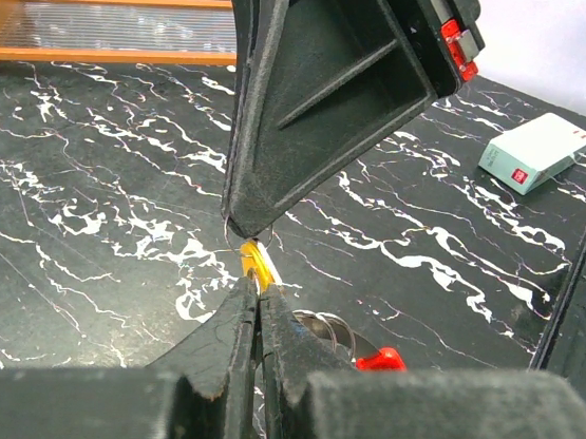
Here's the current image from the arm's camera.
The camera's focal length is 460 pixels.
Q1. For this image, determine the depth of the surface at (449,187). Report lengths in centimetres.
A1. I'd estimate 45.2 cm.

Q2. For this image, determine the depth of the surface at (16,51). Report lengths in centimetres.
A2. I'd estimate 48.3 cm.

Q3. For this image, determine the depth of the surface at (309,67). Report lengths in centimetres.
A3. I'd estimate 15.4 cm.

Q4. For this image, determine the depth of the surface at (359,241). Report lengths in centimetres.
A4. I'd estimate 38.1 cm.

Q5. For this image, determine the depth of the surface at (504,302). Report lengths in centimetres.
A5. I'd estimate 35.5 cm.

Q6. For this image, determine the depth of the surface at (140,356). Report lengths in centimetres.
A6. I'd estimate 27.9 cm.

